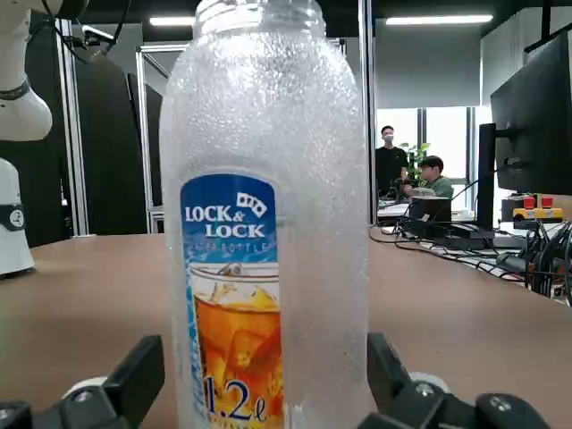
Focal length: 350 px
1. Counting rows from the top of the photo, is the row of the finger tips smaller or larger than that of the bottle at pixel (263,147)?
larger
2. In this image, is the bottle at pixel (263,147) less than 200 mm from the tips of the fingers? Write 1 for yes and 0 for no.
1
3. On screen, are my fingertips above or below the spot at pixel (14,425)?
above
